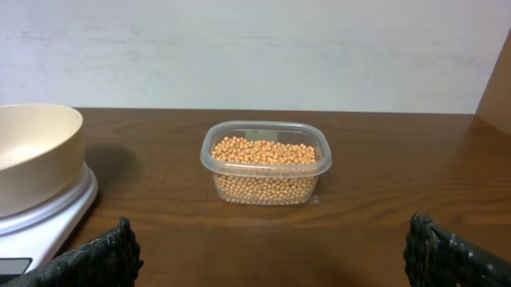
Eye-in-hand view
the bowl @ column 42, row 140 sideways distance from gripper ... Left by 29.0 centimeters
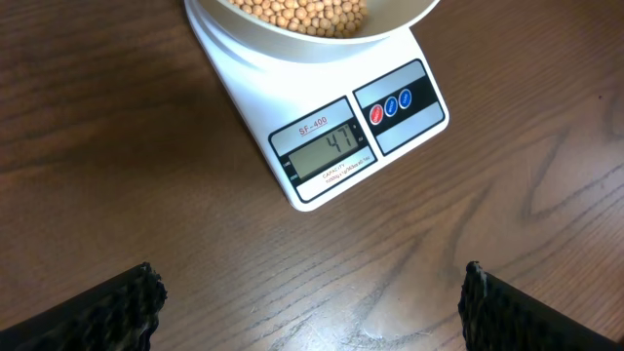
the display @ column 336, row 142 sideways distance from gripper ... Right by 1.7 centimeters
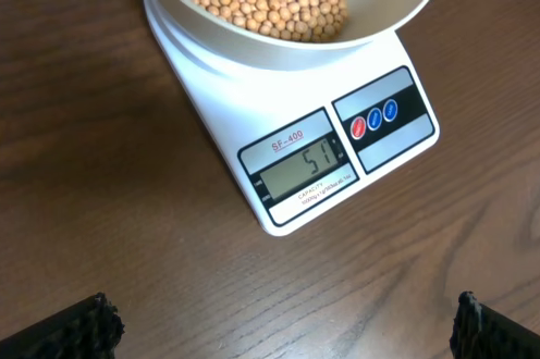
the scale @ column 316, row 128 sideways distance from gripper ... Right by 1.8 centimeters
